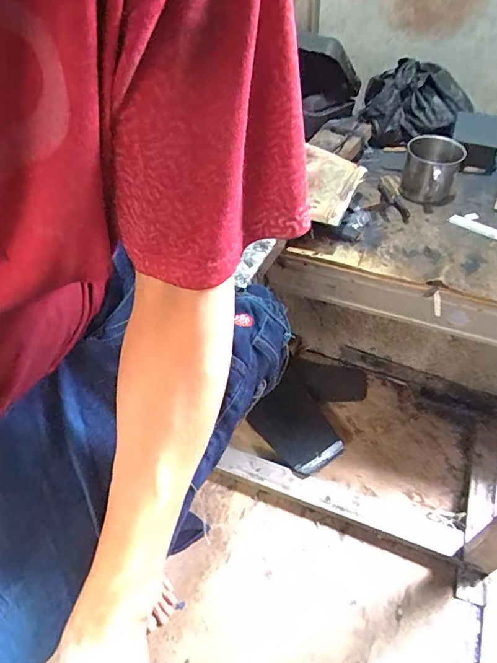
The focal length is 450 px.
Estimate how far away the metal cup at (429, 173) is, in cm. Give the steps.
Edge pixels: (433, 135), (433, 204)
Real size ≈ 10.4 cm
Size in pixels = 204 - 135 = 69 px
Distance from the camera = focal length * real size / size in pixels = 450 * 10.4 / 69 = 67.8 cm
